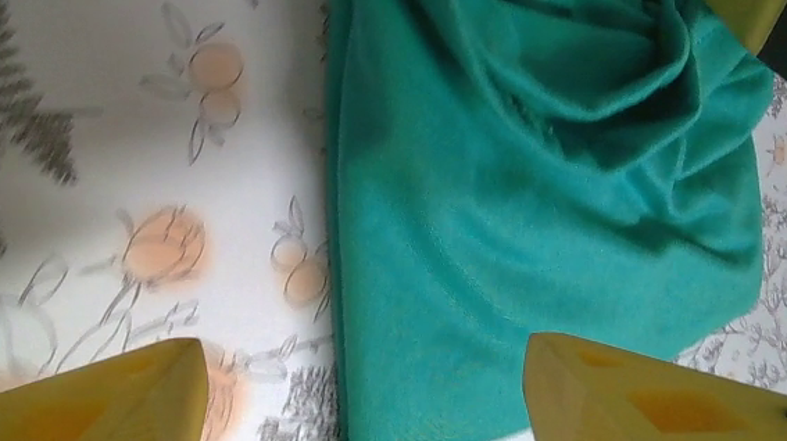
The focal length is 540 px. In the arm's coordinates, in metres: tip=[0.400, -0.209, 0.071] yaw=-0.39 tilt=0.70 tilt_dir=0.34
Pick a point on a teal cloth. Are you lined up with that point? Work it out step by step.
Teal cloth: pixel (543, 106)
Where the gripper would land if lowered vertically: (255, 296)
Gap right in the picture ~ 0.061 m
Gap up in the picture ~ 0.047 m
Picture right, in the arm's axes = (cos(yaw), sin(yaw)) = (cos(-0.39), sin(-0.39)) = (0.925, -0.380)
Picture up, in the arm's axes = (-sin(yaw), cos(yaw)) = (0.380, 0.925)
Move = gap right * picture right + gap up * picture up = 0.061 * (0.925, -0.380) + 0.047 * (0.380, 0.925) = (0.074, 0.020) m
Target = tip + move = (0.400, -0.209) + (0.074, 0.020) = (0.474, -0.189) m
Distance to move = sqrt(0.074**2 + 0.020**2) = 0.077 m
Lined up (within 0.02 m)? 0.077 >= 0.02, so no
